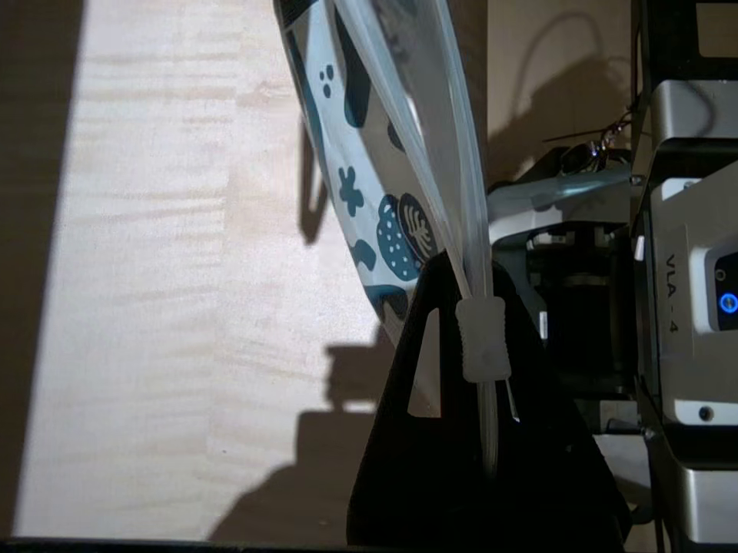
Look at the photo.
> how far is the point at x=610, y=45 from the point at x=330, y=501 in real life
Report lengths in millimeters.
Estimated: 1195 mm.
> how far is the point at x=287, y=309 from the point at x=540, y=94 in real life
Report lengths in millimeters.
Estimated: 1009 mm.
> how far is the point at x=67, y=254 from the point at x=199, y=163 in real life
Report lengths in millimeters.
Estimated: 74 mm.
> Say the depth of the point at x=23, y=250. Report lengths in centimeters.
I'd estimate 24.9 cm.
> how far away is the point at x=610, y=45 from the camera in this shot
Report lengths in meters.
Depth: 1.080 m.
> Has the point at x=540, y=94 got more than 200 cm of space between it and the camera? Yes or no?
No.
